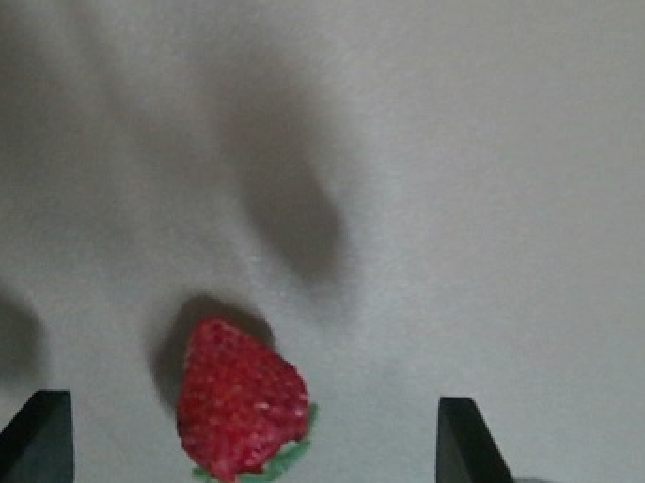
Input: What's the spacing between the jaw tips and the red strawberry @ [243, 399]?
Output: 0.7 in.
